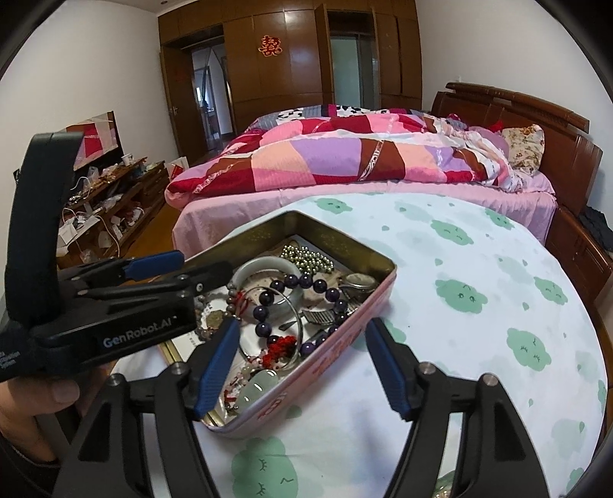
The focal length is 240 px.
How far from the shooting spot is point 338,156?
783 mm

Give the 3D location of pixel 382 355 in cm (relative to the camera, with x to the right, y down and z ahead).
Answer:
(3.3, 4.4, 8.9)

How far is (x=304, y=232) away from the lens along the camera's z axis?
286 millimetres

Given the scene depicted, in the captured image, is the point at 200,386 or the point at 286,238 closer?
the point at 200,386

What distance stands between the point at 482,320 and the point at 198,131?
4.210 metres

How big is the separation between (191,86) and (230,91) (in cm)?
102.5

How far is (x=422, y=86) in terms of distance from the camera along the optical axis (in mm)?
2452

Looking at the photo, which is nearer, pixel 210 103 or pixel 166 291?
pixel 166 291

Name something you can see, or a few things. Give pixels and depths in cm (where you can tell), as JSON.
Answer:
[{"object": "watch", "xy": [358, 282], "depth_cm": 21.6}, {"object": "patchwork quilt", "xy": [345, 161], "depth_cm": 78.2}, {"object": "purple bead bracelet", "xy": [303, 284]}, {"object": "cluttered wooden TV stand", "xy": [107, 207], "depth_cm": 119.2}, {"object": "open metal tin", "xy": [337, 337], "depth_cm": 15.1}, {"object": "pale jade bangle", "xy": [263, 265]}]

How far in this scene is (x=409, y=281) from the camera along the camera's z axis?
23.9cm

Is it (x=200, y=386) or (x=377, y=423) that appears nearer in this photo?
(x=200, y=386)

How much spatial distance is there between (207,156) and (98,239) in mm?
2759

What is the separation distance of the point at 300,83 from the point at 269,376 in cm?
328.9

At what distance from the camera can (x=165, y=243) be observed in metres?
1.440

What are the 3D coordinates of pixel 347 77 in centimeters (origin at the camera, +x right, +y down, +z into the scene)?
(69.0, -281.0, 304.8)

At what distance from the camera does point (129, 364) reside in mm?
160

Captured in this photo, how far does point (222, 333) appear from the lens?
96 millimetres

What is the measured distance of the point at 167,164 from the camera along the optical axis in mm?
2463
